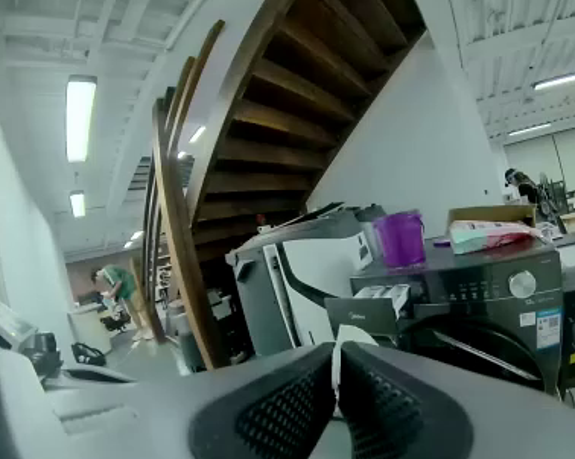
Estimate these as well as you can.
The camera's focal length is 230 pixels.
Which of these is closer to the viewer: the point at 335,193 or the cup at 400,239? It's the cup at 400,239.
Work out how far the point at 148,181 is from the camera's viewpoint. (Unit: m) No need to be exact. Somewhere near 2.1 m.
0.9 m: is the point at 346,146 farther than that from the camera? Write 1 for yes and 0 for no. 1
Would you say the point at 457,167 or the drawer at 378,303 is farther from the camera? The point at 457,167, I'd say.
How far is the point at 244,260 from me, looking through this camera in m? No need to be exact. Roughly 1.2 m from the viewpoint.
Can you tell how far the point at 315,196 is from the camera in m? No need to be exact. Estimated at 2.4 m.
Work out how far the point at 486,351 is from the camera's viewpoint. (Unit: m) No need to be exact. 0.4 m from the camera.
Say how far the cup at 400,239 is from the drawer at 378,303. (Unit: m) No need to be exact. My estimate is 0.3 m.
